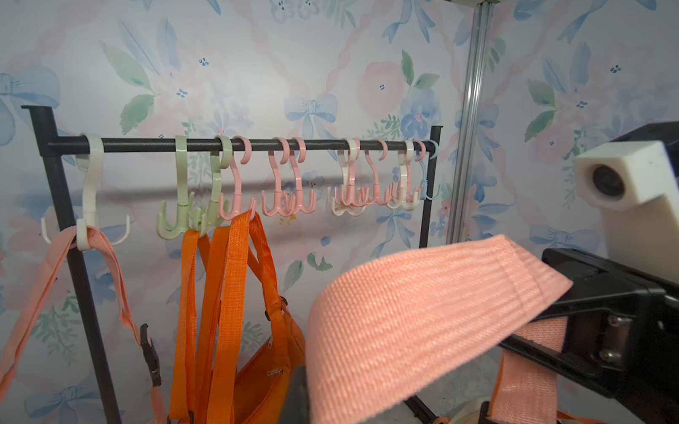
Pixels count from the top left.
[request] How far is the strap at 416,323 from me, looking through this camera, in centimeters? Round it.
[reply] 9 centimeters
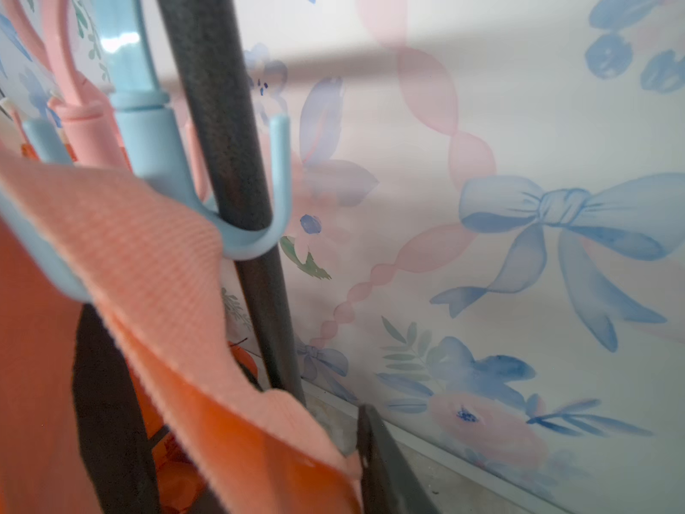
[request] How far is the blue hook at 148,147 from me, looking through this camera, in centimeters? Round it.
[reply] 6 centimeters
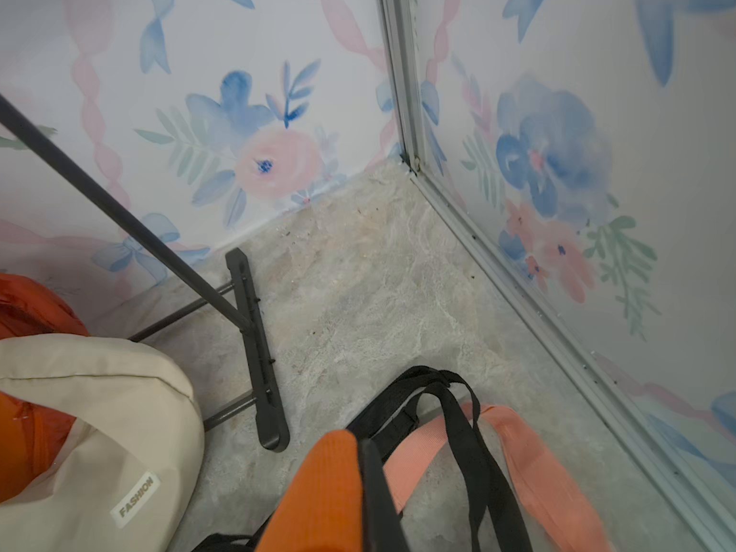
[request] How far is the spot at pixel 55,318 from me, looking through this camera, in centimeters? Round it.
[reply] 40 centimeters
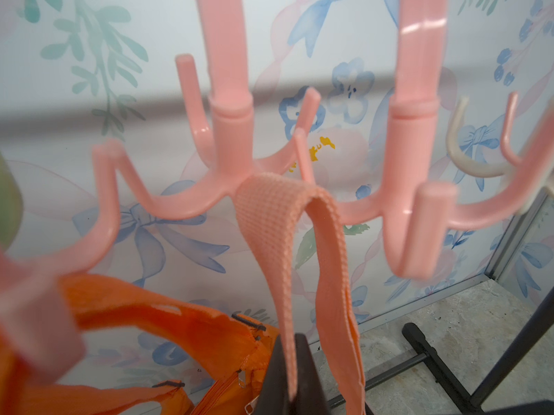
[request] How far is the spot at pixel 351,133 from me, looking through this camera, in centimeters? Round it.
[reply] 33 centimeters
